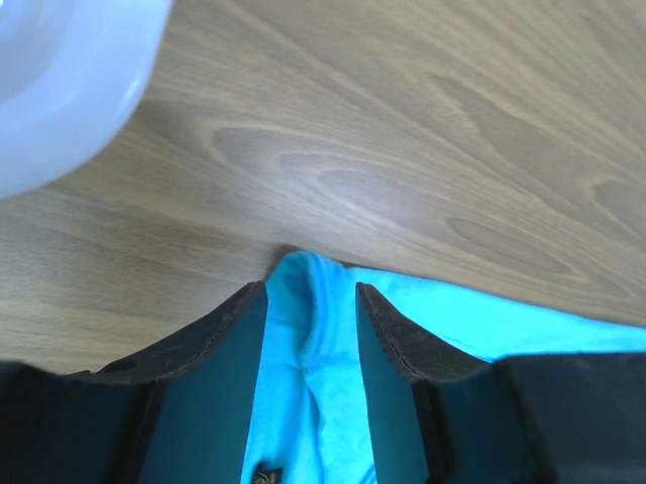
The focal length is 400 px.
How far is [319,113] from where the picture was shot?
0.653 ft

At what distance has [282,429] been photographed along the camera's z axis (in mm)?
221

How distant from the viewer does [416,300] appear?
250 millimetres

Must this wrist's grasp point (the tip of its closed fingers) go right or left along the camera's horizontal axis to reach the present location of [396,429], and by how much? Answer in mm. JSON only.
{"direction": "right", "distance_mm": 18}

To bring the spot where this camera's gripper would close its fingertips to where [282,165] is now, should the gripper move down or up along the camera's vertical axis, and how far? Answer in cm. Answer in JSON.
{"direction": "up", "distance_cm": 5.7}

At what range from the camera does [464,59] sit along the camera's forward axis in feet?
0.76

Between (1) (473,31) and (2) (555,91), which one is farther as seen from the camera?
(2) (555,91)

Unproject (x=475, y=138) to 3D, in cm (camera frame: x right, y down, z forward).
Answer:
(9.5, -6.9, 24.9)

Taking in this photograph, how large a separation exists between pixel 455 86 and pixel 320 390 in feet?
0.64

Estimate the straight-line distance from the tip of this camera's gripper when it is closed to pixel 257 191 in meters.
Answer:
0.07

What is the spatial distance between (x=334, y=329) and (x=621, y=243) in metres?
0.30

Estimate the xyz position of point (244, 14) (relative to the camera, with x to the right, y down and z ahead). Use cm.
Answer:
(-3.6, -10.3, 17.4)

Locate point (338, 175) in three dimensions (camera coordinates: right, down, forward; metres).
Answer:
(0.007, -0.038, 0.211)

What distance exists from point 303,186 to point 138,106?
82 millimetres

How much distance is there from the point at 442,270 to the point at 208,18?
195mm

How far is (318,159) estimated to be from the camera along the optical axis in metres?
0.20

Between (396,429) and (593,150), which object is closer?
(396,429)

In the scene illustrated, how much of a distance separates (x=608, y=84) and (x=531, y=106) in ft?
0.28

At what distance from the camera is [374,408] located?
97 millimetres

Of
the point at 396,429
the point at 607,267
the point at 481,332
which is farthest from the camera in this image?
the point at 607,267

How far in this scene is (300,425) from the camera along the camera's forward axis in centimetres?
22.4

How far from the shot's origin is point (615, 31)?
287 mm

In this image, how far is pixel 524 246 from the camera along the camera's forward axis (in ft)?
0.96

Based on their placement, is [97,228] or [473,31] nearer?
[97,228]

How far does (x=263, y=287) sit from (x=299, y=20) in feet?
0.42

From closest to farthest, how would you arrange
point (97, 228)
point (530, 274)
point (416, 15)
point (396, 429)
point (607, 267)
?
point (396, 429), point (97, 228), point (416, 15), point (530, 274), point (607, 267)

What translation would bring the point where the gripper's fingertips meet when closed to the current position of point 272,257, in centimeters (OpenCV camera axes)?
(-2.2, -1.1, 5.5)
